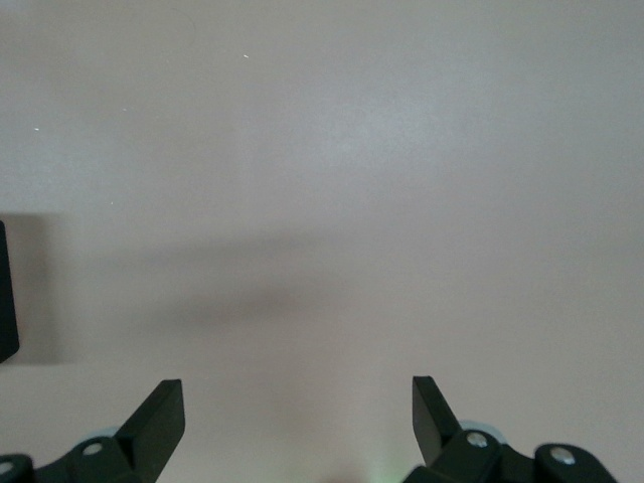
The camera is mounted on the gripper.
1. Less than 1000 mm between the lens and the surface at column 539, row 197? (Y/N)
Y
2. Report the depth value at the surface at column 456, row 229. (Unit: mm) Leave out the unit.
615
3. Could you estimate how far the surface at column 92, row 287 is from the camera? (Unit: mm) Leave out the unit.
628
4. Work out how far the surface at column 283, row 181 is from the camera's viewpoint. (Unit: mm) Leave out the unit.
602
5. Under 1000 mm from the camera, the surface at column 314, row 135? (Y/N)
Y
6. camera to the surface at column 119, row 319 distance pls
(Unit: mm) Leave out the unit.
637
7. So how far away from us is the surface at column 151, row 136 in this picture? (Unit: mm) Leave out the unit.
590
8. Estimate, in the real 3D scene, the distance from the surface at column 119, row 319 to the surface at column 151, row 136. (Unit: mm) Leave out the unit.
302
